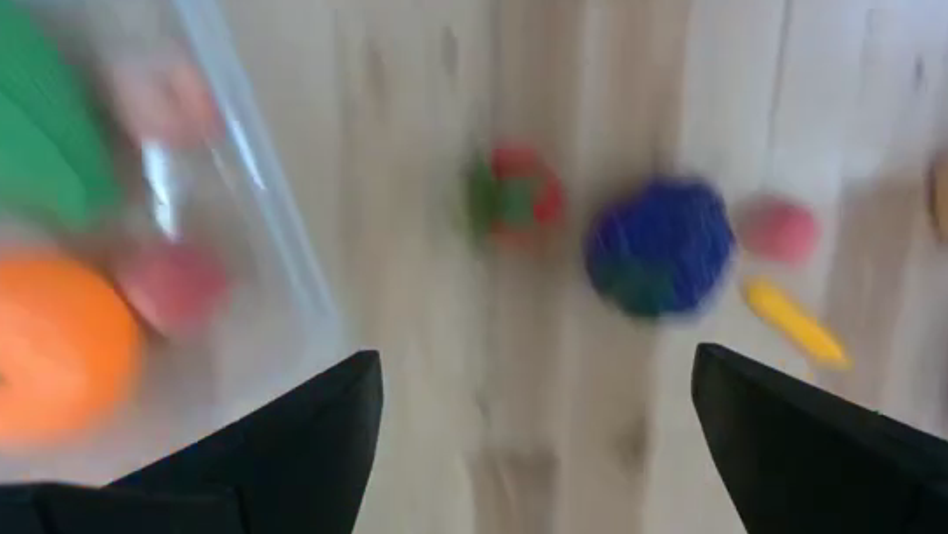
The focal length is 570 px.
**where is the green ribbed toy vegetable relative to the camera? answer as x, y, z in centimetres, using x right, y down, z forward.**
-11.1, -3.0, 13.2

